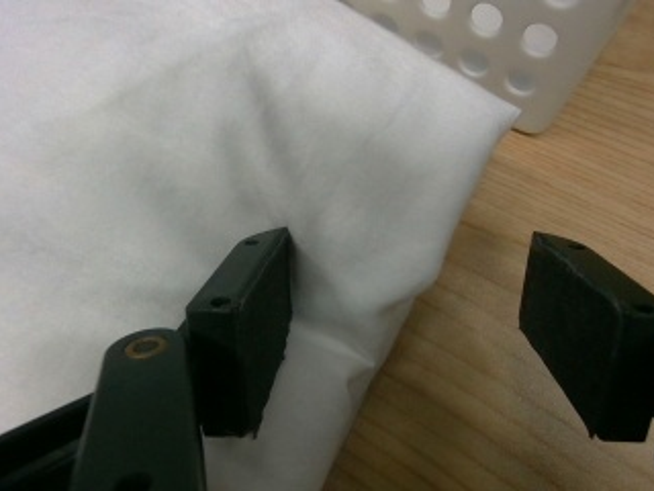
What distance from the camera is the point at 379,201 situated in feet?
0.312

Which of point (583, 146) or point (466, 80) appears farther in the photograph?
point (583, 146)

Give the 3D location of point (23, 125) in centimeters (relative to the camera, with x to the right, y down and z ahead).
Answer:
(-8.9, -3.5, 13.7)

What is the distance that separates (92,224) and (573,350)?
4.44 inches

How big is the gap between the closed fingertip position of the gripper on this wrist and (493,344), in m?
0.033

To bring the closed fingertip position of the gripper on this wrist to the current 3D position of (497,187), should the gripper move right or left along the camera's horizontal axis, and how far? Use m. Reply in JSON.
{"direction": "right", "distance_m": 0.036}

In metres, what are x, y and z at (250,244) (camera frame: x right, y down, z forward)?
(-0.016, 0.000, 0.095)

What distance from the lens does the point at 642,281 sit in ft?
0.396

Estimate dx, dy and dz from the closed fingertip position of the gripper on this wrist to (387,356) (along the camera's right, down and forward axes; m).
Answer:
(-0.002, 0.021, 0.007)

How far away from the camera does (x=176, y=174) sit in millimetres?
116

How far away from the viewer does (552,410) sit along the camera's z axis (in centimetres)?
10.9

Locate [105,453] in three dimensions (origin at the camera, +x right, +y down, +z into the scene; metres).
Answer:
(-0.024, 0.023, 0.050)

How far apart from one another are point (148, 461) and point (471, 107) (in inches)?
3.38

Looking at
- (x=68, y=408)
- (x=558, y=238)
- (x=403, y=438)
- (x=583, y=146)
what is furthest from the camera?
(x=583, y=146)

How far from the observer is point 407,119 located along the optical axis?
0.310ft

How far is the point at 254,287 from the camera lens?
0.254ft

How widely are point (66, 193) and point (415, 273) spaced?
0.094m

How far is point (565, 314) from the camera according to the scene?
78 mm

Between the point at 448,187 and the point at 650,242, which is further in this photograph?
the point at 650,242

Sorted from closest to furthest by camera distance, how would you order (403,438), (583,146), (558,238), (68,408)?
(68,408)
(558,238)
(403,438)
(583,146)

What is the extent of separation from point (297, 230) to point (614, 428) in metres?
0.070

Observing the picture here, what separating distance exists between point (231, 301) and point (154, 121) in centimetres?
7.4

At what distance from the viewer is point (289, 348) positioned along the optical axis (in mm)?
95

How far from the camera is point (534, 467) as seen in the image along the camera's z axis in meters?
0.104

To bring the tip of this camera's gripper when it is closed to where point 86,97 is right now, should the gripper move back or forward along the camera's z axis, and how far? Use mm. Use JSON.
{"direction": "forward", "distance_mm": 27}

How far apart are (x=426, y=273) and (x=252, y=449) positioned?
49 millimetres

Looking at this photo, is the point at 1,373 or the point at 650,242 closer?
the point at 1,373
